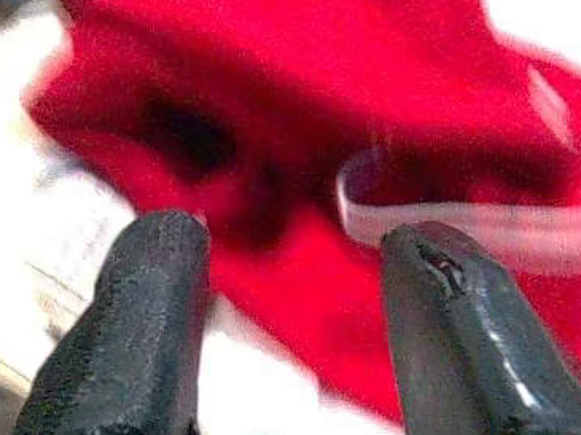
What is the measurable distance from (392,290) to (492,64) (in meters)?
0.133

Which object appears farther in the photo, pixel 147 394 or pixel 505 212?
pixel 505 212

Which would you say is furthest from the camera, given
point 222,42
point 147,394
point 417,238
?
point 222,42

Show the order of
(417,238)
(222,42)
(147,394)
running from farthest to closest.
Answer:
(222,42), (417,238), (147,394)

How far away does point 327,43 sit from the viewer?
7.34 inches

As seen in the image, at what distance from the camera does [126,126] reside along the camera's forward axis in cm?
20.0

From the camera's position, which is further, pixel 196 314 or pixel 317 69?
pixel 317 69

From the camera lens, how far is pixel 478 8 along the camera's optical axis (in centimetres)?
20.8

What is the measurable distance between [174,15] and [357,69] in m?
0.054

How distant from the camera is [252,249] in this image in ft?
0.677

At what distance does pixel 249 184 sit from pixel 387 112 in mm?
49

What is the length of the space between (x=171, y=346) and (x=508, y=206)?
0.515ft

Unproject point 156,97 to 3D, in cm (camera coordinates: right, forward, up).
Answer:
(-4.0, 19.2, 3.6)

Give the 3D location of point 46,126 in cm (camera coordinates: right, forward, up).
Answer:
(-7.7, 20.0, 2.9)

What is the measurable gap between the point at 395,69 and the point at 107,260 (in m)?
0.133

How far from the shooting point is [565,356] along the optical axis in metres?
0.070

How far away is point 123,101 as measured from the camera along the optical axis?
7.54 inches

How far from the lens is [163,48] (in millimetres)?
179

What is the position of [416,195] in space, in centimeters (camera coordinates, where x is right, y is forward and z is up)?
(3.9, 20.3, 0.7)

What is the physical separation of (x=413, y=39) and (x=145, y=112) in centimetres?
8.5

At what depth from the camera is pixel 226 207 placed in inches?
8.09

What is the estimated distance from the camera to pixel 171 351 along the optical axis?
0.220ft
